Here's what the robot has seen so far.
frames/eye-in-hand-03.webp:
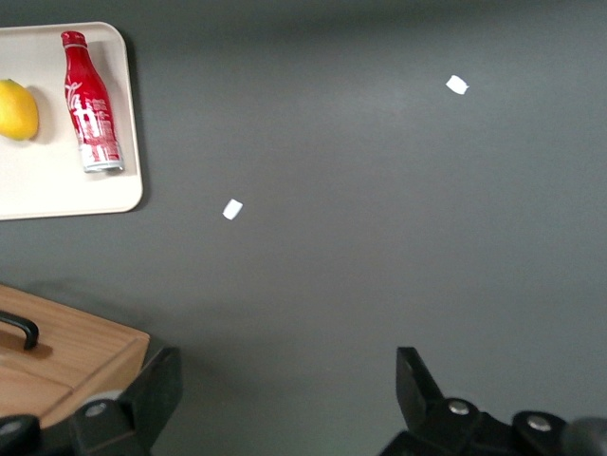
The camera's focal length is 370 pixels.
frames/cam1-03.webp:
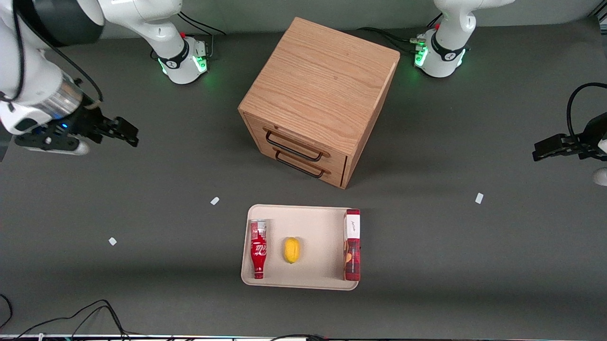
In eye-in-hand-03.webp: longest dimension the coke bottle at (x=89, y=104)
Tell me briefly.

Best guess, 0.188 m.

